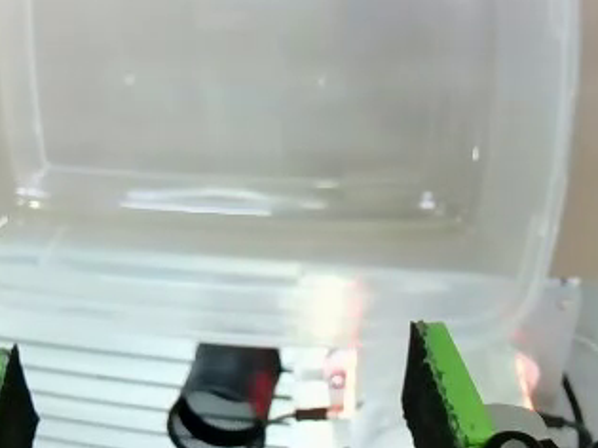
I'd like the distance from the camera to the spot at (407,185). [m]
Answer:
0.415m
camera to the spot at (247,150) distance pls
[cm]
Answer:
41.3cm
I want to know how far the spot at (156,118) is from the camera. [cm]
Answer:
40.9cm
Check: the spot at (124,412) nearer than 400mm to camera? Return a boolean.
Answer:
false
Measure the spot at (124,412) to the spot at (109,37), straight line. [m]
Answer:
0.404m
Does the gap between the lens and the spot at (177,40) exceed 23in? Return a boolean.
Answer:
false
